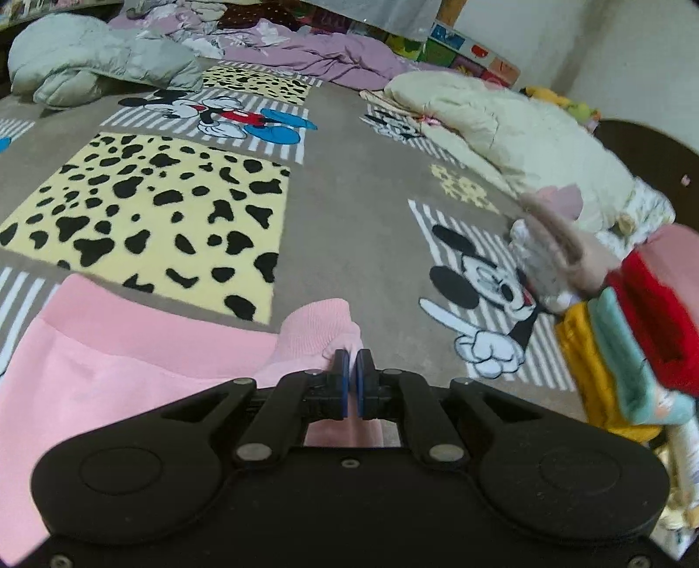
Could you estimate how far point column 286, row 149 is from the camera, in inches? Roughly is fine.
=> The depth is 18 inches.
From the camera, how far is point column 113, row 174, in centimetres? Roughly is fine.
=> Estimated at 29 centimetres.
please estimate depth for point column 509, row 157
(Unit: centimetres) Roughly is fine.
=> It's about 70 centimetres away.
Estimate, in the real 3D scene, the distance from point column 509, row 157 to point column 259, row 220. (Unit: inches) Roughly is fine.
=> About 26 inches, straight-line.
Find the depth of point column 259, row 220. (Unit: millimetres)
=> It's about 322 millimetres away.
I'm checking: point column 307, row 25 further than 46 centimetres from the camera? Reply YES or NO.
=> YES.
